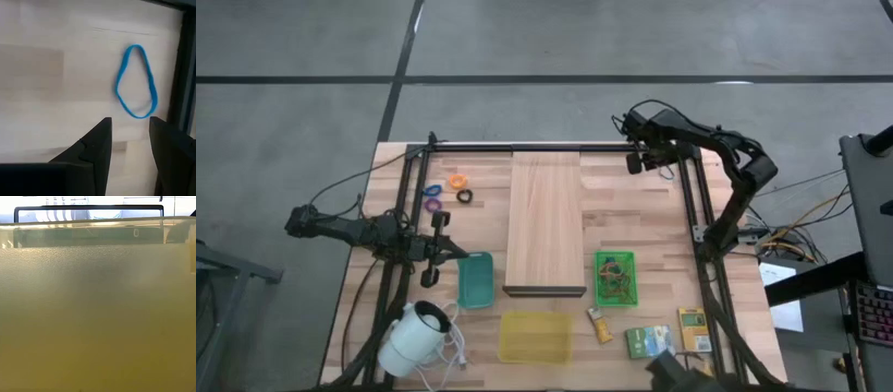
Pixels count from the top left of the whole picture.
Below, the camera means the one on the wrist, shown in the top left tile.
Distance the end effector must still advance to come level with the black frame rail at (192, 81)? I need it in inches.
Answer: I'd say 3in.
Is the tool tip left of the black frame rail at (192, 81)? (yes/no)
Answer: yes
